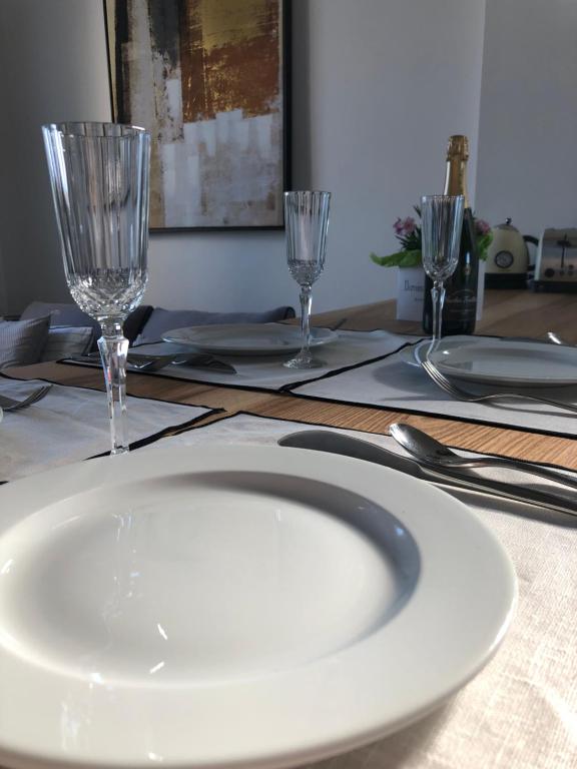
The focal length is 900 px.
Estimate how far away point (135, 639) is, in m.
0.61
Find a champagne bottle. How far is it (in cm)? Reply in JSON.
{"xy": [467, 254], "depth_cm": 141.9}
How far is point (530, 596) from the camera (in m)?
0.67
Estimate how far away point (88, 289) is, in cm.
81.8
